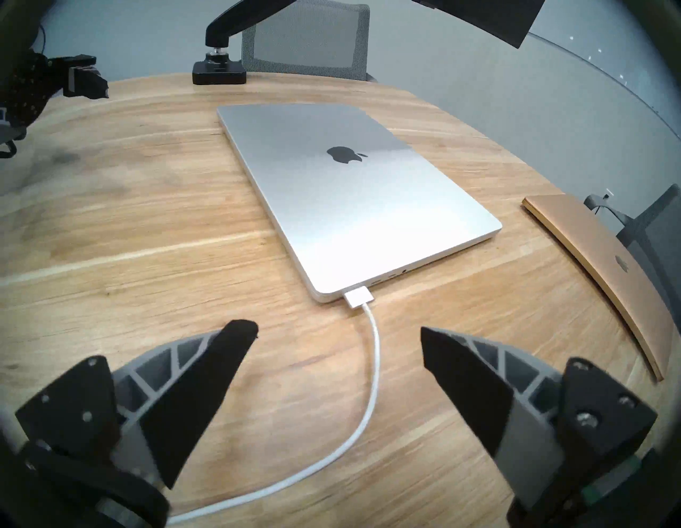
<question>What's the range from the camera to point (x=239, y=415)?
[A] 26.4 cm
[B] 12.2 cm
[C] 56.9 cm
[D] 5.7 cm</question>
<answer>B</answer>
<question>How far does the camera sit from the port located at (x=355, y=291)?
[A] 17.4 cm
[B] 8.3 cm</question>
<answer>A</answer>
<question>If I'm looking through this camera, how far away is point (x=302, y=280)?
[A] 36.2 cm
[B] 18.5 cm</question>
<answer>B</answer>
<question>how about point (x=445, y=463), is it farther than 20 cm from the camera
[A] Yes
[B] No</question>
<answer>B</answer>
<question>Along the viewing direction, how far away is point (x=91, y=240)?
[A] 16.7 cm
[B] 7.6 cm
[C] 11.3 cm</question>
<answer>A</answer>
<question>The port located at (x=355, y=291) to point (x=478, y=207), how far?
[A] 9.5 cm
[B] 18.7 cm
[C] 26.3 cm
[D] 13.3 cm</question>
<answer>B</answer>
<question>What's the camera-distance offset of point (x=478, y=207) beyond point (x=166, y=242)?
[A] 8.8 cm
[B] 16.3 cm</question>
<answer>A</answer>
